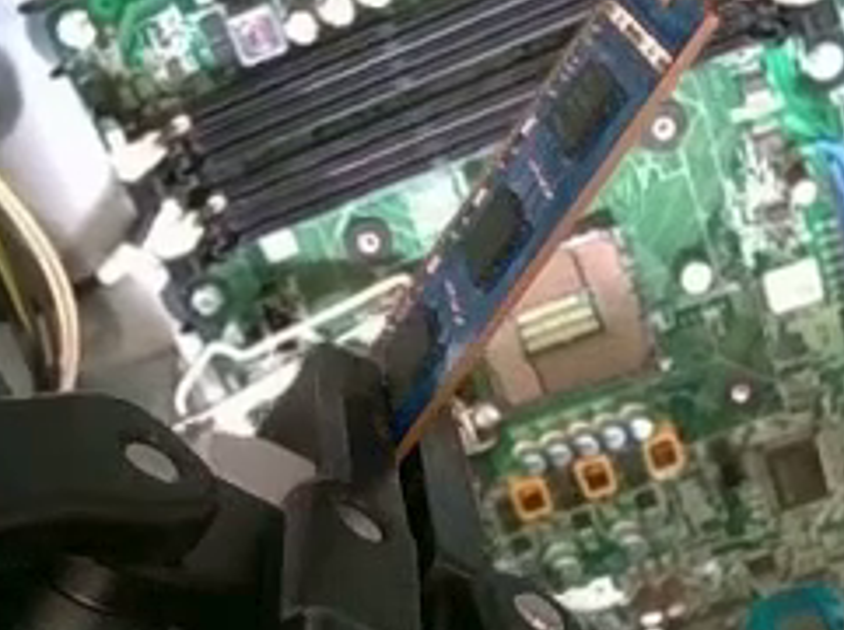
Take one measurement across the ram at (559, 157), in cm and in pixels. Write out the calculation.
Real span ≈ 4.7 cm
Edge pixels: (392, 400), (660, 11)
Span in pixels = √((660 − 392)² + (400 − 11)²) = 472 px
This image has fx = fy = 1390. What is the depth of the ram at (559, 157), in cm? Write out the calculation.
Depth = focal length × real span ÷ span in pixels = 1390 × 4.7 ÷ 472 = 13.8 cm
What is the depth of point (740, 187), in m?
0.334
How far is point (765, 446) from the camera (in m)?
0.369
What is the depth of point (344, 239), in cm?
34.3
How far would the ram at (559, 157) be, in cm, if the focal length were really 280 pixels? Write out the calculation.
Depth = focal length × real span ÷ span in pixels = 280 × 4.7 ÷ 472 = 2.8 cm
